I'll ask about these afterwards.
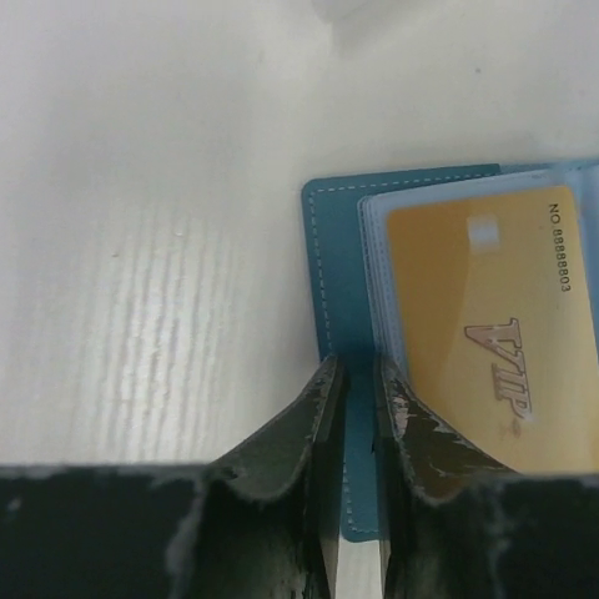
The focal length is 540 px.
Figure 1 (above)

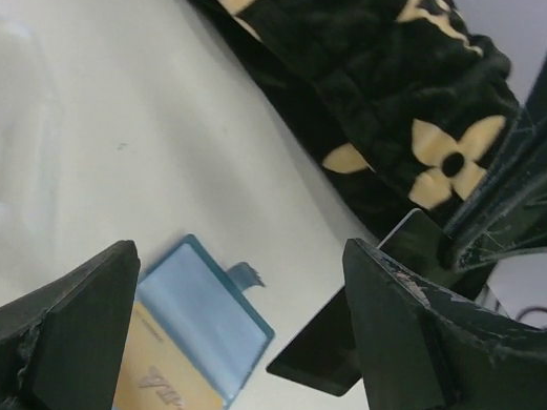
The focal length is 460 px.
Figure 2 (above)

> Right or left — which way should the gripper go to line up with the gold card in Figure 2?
left
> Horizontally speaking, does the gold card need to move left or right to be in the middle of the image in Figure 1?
left
